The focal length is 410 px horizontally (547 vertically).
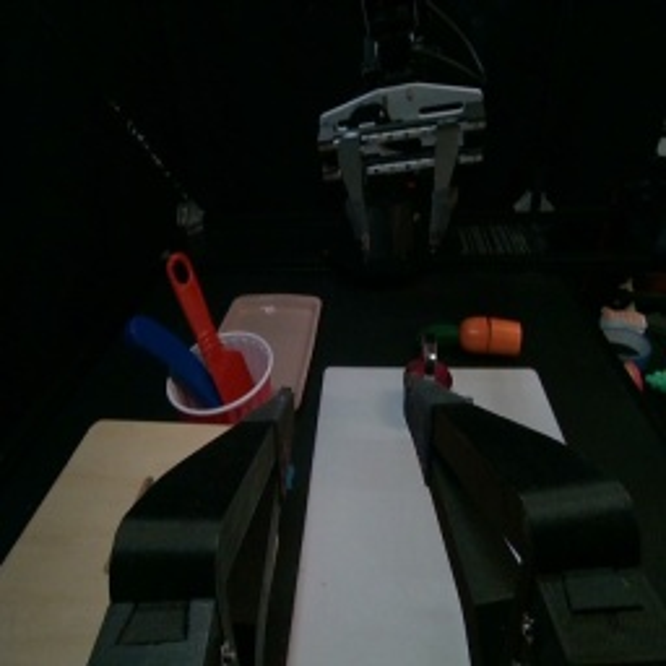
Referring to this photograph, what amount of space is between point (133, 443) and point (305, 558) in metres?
0.157

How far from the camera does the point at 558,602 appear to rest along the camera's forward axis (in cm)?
6.8

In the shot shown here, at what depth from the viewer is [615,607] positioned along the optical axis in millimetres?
67

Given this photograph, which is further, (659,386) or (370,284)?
(370,284)

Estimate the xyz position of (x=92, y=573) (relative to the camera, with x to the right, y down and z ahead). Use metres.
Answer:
(-0.146, 0.109, 0.244)

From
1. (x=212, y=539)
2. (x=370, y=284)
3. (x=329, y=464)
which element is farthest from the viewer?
(x=370, y=284)

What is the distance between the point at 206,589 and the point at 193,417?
0.937 feet

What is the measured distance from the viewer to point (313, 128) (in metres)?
0.749

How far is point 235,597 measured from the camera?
3.99 inches

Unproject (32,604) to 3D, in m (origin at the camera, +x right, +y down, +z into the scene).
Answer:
(-0.175, 0.118, 0.235)

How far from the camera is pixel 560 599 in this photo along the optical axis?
0.223ft

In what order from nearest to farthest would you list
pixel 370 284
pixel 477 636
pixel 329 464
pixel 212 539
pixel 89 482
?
1. pixel 212 539
2. pixel 477 636
3. pixel 89 482
4. pixel 329 464
5. pixel 370 284

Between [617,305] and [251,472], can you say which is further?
[617,305]

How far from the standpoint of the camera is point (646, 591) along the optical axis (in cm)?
6.9

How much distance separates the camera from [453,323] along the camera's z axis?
56.1cm

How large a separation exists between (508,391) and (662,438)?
0.145m

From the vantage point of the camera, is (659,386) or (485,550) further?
(659,386)

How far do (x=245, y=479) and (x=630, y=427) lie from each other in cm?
46.6

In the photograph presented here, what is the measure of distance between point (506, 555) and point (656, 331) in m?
0.548

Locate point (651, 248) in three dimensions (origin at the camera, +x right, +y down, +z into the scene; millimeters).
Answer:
(471, -95, 594)

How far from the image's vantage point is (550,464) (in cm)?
8.1

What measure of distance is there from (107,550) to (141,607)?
0.224m

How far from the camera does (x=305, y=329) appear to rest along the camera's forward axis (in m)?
0.579
